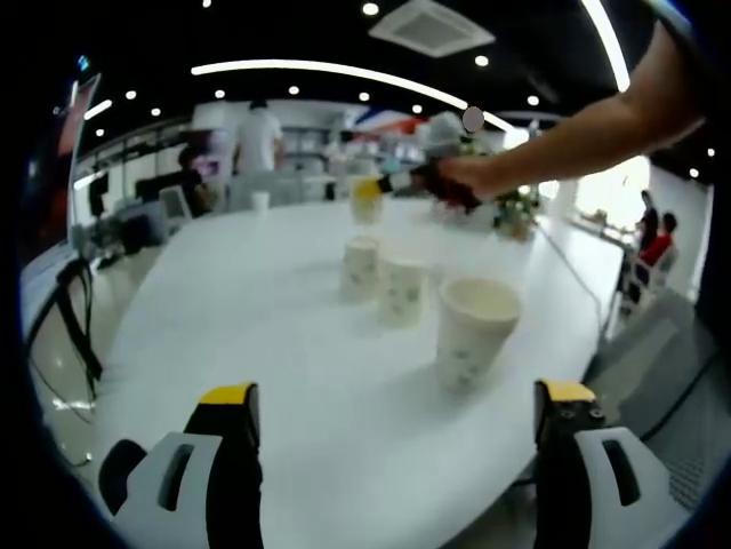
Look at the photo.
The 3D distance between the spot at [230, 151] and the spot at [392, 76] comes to 2.9 metres.
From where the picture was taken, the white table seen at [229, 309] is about 0.3 metres away.
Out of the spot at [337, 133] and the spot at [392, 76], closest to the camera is the spot at [392, 76].
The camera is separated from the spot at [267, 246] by 0.5 metres.
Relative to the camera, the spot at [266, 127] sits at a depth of 1.8 metres.
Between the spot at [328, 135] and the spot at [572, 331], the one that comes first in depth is the spot at [572, 331].
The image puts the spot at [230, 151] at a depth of 2.2 metres.
